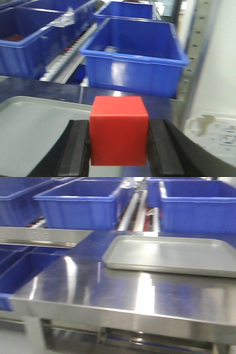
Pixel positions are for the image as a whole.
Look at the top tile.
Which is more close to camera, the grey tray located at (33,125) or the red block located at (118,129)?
The red block.

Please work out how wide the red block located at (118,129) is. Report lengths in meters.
0.034 meters.

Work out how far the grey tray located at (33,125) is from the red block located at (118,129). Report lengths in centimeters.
43.6 centimeters.

